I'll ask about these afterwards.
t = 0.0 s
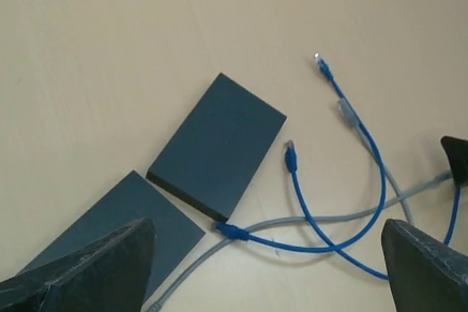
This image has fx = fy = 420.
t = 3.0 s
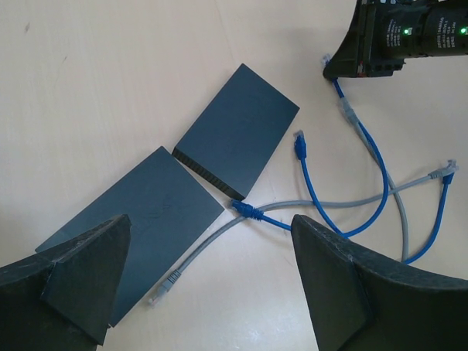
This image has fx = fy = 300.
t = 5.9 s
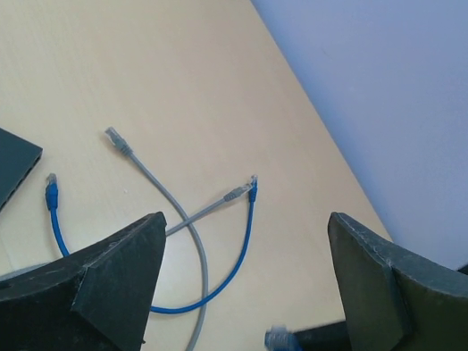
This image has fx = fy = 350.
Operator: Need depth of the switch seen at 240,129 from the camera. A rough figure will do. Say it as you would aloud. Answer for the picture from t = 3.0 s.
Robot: fourteen inches
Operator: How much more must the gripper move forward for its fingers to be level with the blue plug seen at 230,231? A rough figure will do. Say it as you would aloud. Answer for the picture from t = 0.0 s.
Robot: six inches
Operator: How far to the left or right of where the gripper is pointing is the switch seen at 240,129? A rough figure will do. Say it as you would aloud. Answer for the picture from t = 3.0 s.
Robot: right one inch
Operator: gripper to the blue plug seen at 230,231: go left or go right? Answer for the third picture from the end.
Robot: left
